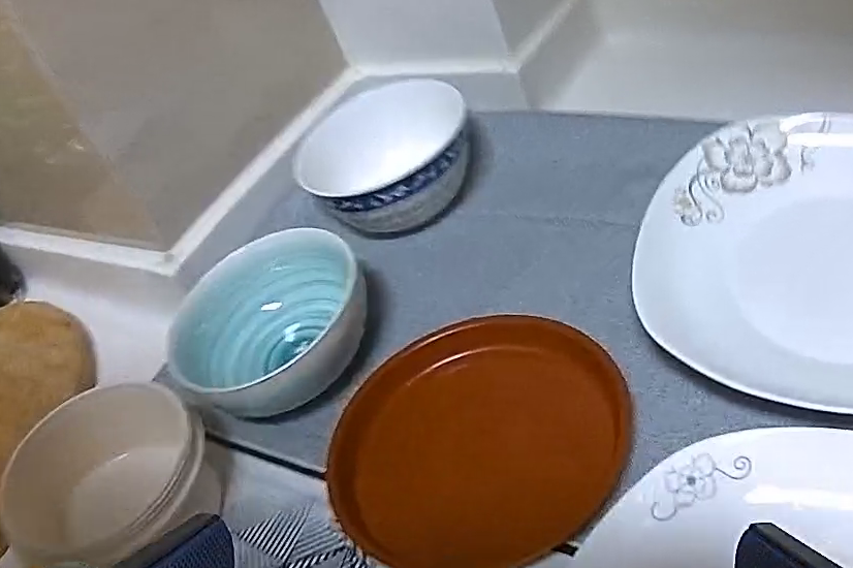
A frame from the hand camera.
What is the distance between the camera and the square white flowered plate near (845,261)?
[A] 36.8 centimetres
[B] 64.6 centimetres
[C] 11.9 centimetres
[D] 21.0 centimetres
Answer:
A
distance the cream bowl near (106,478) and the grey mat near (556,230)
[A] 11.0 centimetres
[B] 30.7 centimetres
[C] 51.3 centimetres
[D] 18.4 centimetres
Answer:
B
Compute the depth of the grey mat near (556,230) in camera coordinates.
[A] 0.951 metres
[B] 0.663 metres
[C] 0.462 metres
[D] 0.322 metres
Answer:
C
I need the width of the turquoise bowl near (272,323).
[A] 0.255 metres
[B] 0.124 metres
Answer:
B
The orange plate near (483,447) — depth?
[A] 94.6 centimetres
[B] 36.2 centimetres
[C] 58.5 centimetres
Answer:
B
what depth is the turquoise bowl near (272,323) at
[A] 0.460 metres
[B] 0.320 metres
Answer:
A
